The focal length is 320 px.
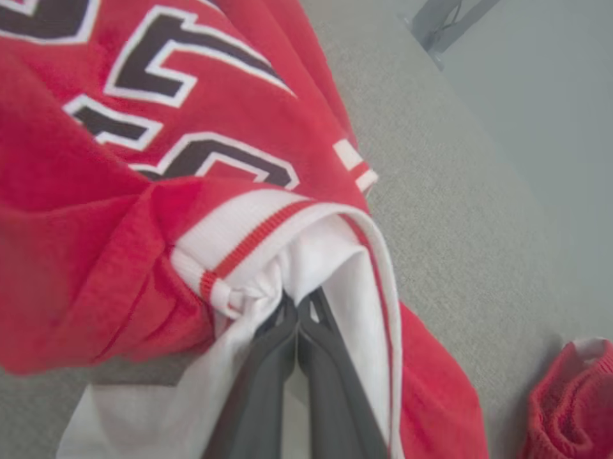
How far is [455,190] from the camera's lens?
0.787 ft

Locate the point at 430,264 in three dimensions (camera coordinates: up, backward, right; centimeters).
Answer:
(-2.1, -19.6, 7.5)

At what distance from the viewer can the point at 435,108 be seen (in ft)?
0.88

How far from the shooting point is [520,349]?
0.23 meters

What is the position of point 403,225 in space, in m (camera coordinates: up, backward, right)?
(0.002, -0.191, 0.057)

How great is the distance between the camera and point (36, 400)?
0.288 ft

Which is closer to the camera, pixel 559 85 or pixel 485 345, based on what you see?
pixel 485 345

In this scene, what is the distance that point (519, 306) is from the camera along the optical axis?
9.60 inches

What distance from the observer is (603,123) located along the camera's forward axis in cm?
43.4

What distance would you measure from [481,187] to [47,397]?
0.30 meters

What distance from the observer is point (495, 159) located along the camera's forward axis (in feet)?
1.01

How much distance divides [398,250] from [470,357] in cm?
8.0

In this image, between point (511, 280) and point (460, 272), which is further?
point (511, 280)

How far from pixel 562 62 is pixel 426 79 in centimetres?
28.9

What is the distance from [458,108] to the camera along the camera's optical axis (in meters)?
0.30

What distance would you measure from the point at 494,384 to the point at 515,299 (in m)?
0.07

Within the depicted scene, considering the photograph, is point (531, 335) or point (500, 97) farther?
point (500, 97)
